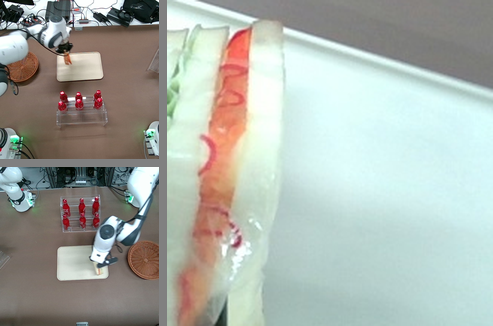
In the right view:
the spot at x=255, y=33 depth estimate - 16.1 cm
the sandwich at x=197, y=199 distance from viewpoint - 13.3 cm
the tray at x=443, y=215 observed depth - 32.4 cm
the spot at x=380, y=261 depth value - 31.9 cm
estimated depth of the spot at x=383, y=69 - 30.5 cm
Euclidean distance the sandwich at x=197, y=199 to the spot at x=388, y=140 - 18.9 cm
